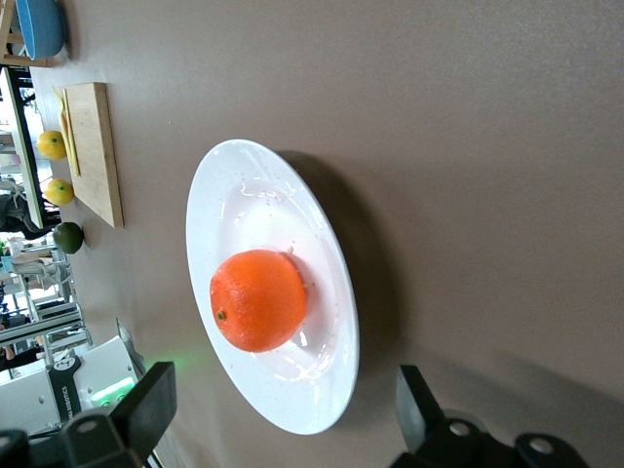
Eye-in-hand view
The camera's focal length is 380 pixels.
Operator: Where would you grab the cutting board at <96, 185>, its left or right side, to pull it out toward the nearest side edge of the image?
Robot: left
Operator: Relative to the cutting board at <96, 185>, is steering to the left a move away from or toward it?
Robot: toward
